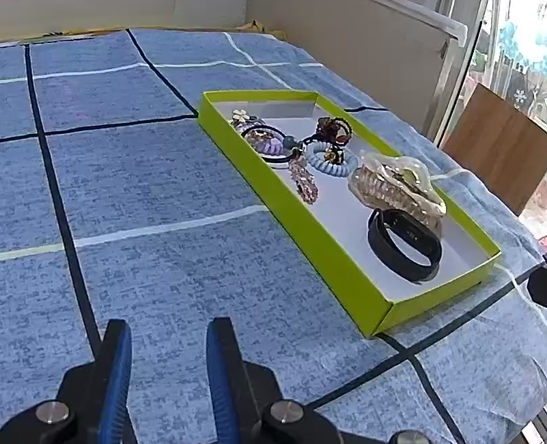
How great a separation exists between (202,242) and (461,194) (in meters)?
0.301

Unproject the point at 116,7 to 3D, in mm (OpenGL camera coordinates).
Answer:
(-532, 794, -1312)

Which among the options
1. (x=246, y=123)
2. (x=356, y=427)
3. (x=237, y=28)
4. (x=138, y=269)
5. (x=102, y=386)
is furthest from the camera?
(x=237, y=28)

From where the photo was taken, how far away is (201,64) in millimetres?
553

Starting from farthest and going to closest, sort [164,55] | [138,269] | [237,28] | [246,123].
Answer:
1. [237,28]
2. [164,55]
3. [246,123]
4. [138,269]

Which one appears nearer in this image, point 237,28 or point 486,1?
point 486,1

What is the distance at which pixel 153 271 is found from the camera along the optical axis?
0.810 ft

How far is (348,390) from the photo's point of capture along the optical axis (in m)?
0.212

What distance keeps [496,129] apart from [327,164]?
0.790 meters

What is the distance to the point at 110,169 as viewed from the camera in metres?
0.319

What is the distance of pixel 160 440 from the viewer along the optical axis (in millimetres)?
166

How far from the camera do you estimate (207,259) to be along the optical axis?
10.57 inches

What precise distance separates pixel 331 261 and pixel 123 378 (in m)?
0.193

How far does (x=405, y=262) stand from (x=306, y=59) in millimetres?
478

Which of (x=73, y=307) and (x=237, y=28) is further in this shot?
(x=237, y=28)

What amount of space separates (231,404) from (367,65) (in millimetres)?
1161

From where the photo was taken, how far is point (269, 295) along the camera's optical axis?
0.845 feet

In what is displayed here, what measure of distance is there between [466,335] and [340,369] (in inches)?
4.15

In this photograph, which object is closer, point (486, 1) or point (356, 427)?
point (356, 427)

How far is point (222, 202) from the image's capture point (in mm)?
319

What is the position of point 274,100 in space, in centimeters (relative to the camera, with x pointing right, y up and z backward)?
(0.5, 13.1, -44.8)

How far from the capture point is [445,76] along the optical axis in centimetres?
91.4

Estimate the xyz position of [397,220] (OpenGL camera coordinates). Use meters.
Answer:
(0.102, 0.001, -0.334)
